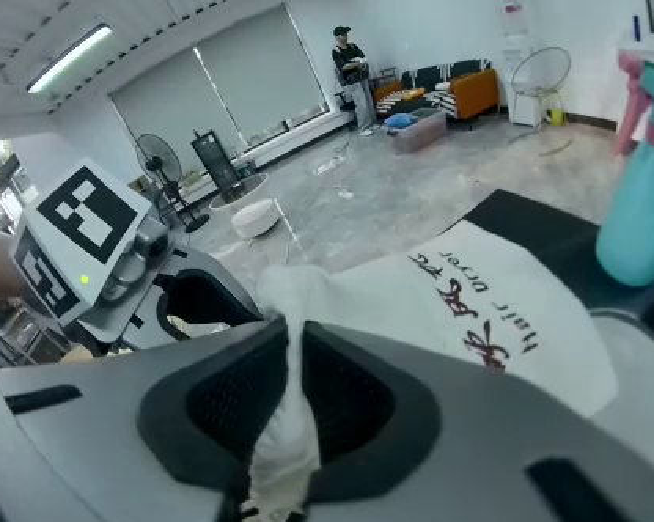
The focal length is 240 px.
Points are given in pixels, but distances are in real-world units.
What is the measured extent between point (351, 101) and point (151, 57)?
347.5 centimetres

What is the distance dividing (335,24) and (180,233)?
4.359m

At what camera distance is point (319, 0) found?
252.3 cm

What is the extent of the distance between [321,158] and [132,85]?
345.9 cm

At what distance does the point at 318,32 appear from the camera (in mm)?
2873

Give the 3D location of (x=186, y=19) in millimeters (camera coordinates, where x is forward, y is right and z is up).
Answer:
(2042, -2087, 3592)

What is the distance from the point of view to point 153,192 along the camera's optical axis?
315.4 cm

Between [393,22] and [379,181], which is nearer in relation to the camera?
[379,181]

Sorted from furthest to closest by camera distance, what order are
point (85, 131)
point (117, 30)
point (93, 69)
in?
point (85, 131), point (93, 69), point (117, 30)

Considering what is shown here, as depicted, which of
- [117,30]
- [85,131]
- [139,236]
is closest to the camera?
[139,236]

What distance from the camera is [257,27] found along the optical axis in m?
2.584

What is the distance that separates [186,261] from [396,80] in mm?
4170

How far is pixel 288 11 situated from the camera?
2.550m

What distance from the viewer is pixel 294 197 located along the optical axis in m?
2.457

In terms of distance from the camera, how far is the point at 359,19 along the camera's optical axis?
2712 mm

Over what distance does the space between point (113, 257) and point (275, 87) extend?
436.7cm

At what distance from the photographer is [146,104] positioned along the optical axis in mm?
2707

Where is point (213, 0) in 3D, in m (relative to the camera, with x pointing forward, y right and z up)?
(1.888, -1.567, 3.685)

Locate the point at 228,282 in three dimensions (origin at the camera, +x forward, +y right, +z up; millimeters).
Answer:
(207, -88, -21)

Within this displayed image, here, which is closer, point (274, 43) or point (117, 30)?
point (117, 30)

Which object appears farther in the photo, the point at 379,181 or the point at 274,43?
the point at 274,43

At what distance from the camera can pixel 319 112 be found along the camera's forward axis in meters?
3.767

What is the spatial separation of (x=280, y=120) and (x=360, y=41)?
2079 millimetres
